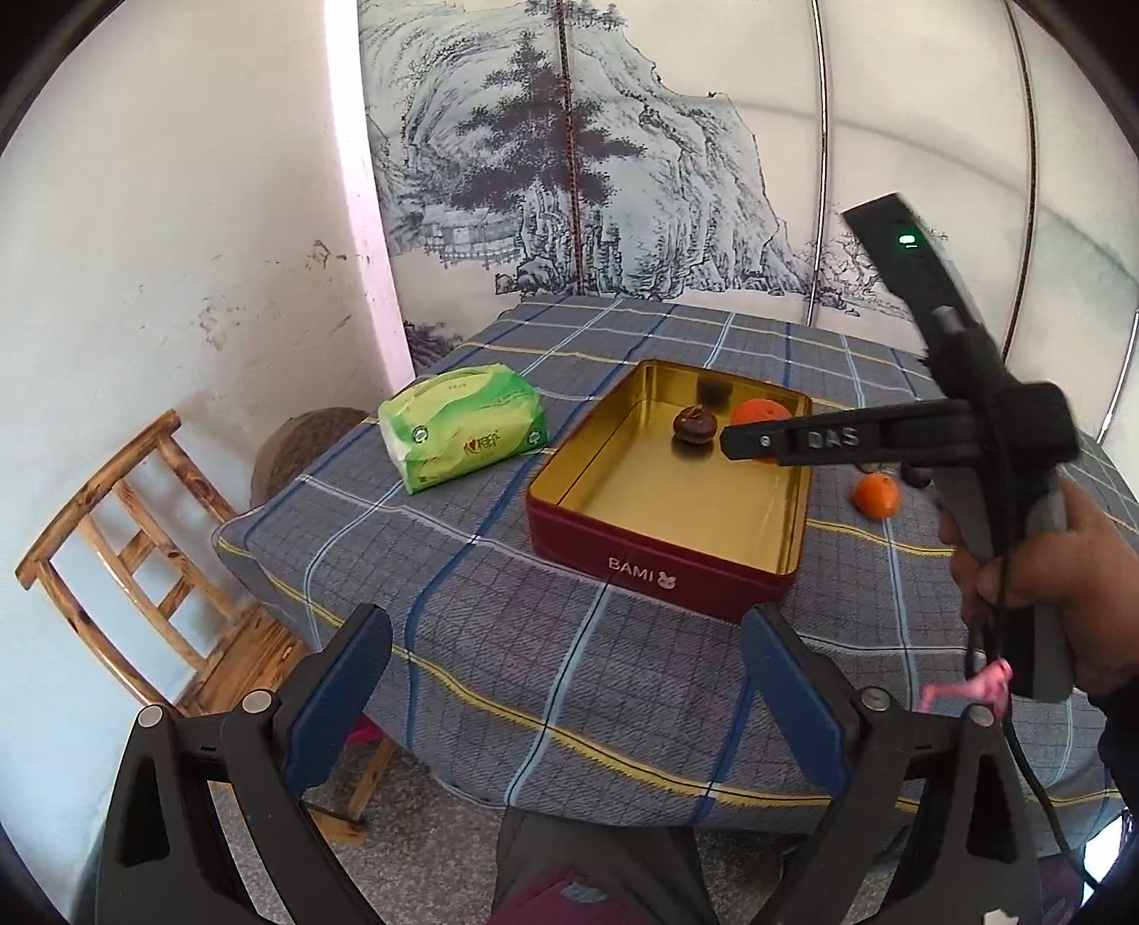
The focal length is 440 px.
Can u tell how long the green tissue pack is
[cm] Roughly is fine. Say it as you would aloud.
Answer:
fourteen centimetres
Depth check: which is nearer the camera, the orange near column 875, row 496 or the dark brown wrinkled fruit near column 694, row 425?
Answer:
the orange
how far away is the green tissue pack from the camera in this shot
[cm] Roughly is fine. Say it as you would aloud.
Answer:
thirty-five centimetres
